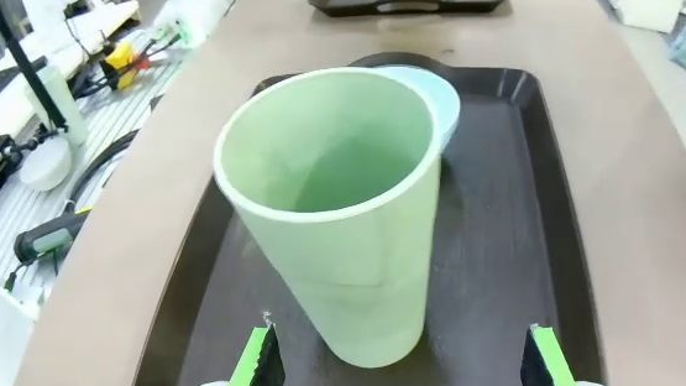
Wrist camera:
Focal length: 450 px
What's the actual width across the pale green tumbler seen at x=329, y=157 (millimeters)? Approximately 76 mm
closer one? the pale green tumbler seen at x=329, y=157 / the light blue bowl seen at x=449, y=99 The pale green tumbler
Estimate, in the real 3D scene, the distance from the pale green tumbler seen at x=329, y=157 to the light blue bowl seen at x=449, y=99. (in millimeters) Approximately 167 mm
